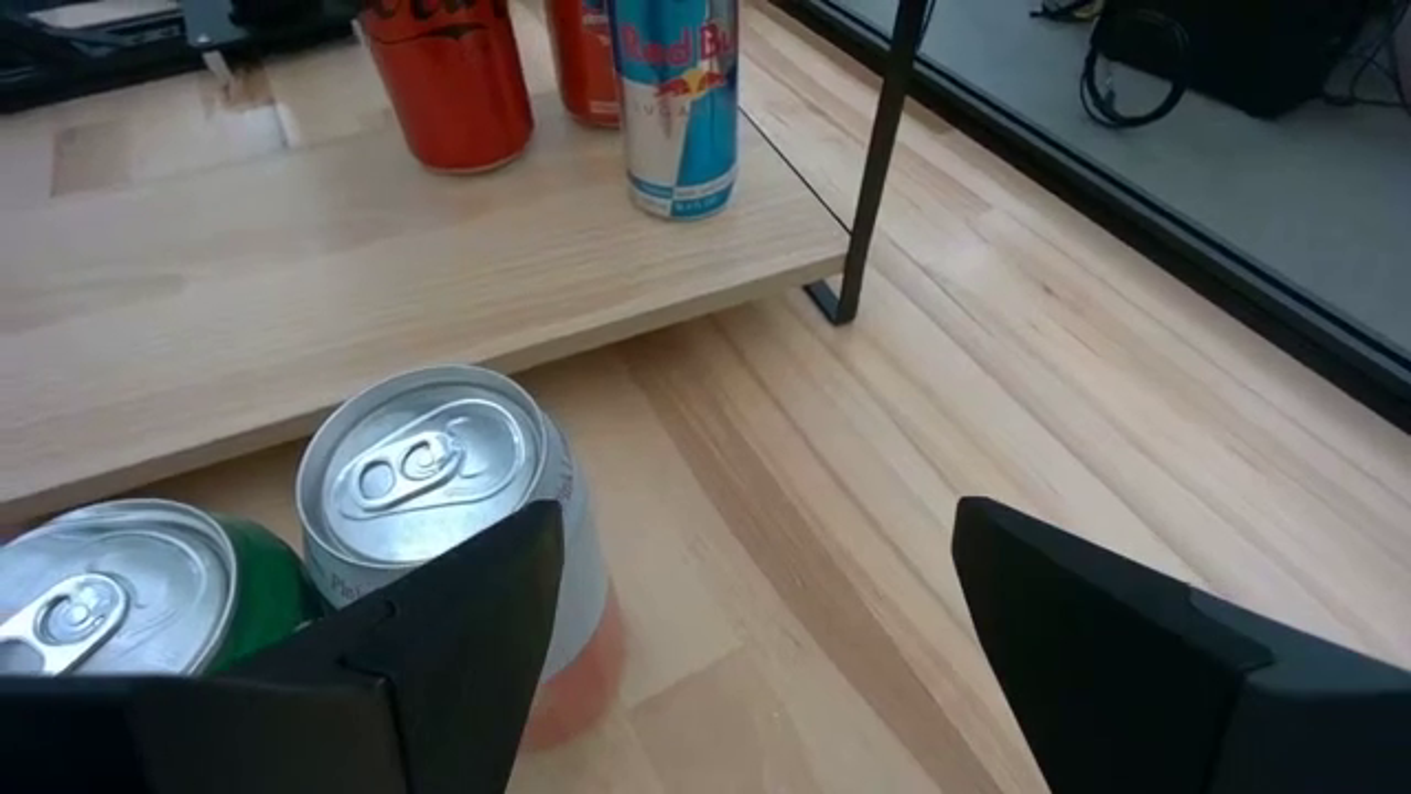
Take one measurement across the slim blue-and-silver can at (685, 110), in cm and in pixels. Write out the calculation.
True span ≈ 4.8 cm
Edge pixels: (622, 110), (737, 110)
Apparent span = 737 - 622 = 115 px
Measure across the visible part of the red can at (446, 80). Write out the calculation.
True span ≈ 6.2 cm
Edge pixels: (388, 94), (519, 63)
Apparent span = sqrt((519 - 388)^2 + (94 - 63)^2) = 135 px
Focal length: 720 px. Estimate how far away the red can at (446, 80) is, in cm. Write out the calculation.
Depth = focal length * true span / apparent span = 720 * 6.2 / 135 = 33.1 cm
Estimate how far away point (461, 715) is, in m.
0.071
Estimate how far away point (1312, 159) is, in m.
1.797
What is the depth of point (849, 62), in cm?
51.8
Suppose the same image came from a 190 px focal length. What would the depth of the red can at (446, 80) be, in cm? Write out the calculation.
Depth = focal length * true span / apparent span = 190 * 6.2 / 135 = 8.7 cm
